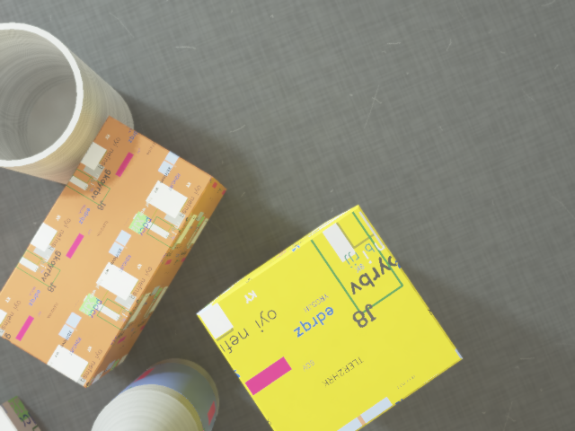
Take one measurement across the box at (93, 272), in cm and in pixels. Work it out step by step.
Actual size ~ 13.0 cm
Endpoints: (41, 360), (167, 150)
Size in pixels = sqrt((167 - 41)**2 + (360 - 150)**2) = 245 px
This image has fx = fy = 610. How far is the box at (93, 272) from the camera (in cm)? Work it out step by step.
Depth = focal length * actual size / size in pixels = 610 * 13.0 / 245 = 32.4 cm
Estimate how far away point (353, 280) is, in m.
0.217
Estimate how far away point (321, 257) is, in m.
0.218
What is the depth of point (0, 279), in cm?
40.0
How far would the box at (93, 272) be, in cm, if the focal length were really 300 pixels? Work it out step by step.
Depth = focal length * actual size / size in pixels = 300 * 13.0 / 245 = 15.9 cm
